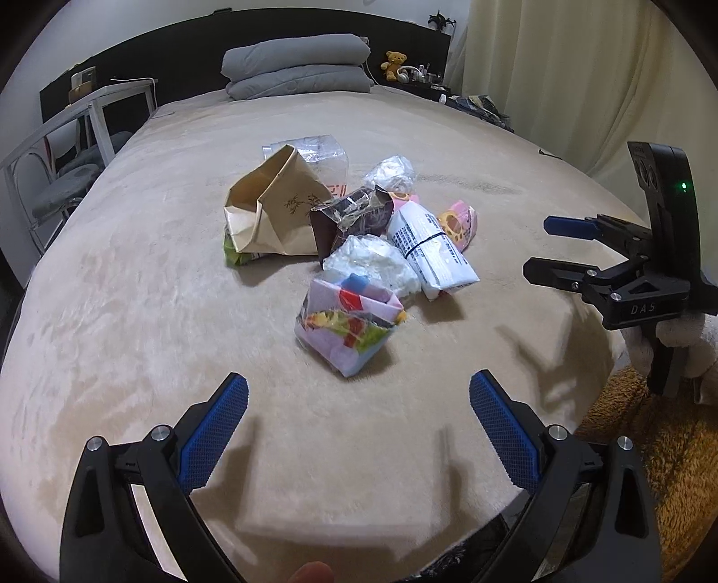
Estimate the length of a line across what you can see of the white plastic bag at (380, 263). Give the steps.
Actual span ≈ 5.6 cm
Opposite edges: (338, 248), (418, 278)
Span in pixels = sqrt((418 - 338)^2 + (278 - 248)^2) = 85 px
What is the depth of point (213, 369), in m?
0.144
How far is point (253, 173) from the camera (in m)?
0.170
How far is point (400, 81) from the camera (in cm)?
150.6
